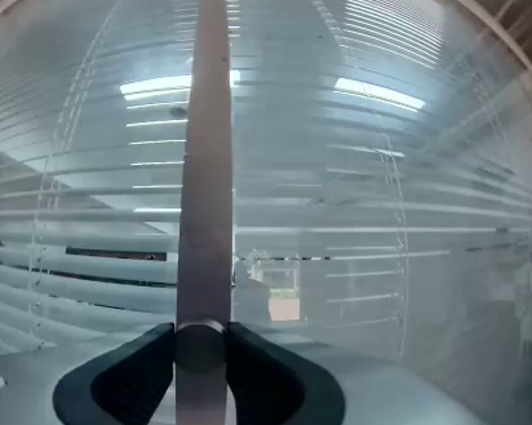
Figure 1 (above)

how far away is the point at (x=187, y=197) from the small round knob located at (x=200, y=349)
8.4 centimeters.

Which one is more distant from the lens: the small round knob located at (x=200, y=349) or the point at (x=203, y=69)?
The point at (x=203, y=69).

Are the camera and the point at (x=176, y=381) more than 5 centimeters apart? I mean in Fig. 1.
Yep.

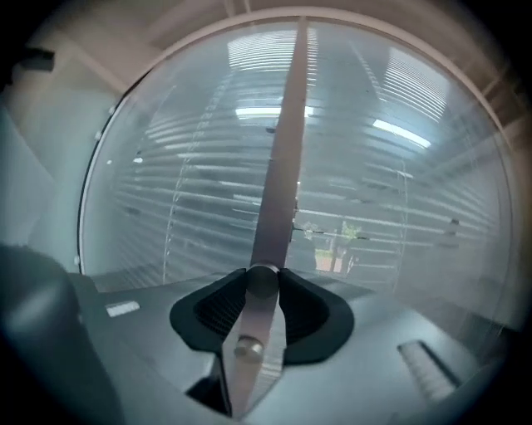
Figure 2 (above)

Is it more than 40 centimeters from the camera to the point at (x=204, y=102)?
Nope.

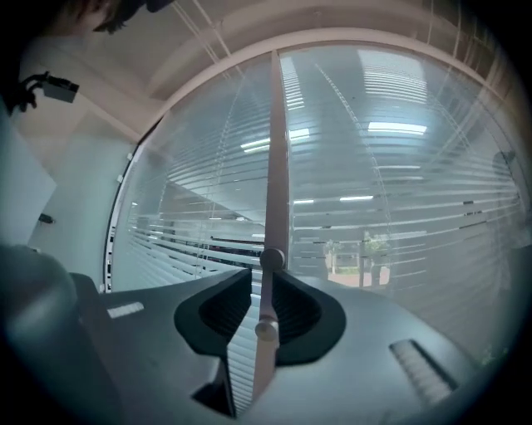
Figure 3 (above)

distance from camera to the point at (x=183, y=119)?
56.3 centimeters.

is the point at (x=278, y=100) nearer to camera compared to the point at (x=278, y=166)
Nope.

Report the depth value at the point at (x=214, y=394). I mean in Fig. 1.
8.6 centimeters.

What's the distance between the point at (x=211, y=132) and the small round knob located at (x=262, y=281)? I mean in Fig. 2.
25.9 centimeters.

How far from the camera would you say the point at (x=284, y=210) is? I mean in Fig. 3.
16.2 centimeters.

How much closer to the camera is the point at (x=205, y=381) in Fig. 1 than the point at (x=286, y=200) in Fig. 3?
7.9 centimeters.

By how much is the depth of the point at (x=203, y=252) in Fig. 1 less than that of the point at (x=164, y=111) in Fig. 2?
16.6 centimeters.

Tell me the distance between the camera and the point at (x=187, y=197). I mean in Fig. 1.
10.5 centimeters.

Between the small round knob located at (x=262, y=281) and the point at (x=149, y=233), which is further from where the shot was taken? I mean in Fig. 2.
The point at (x=149, y=233).

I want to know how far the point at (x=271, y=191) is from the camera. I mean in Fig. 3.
17.6 centimeters.

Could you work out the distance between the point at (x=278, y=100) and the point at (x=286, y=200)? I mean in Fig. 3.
24.7 centimeters.

